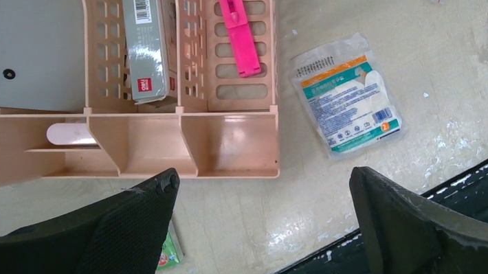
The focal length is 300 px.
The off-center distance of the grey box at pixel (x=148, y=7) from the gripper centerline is 5 inches left.
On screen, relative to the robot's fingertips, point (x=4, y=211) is lower.
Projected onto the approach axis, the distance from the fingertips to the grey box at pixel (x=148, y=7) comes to 7 inches.
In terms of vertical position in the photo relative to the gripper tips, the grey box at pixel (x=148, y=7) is further up.
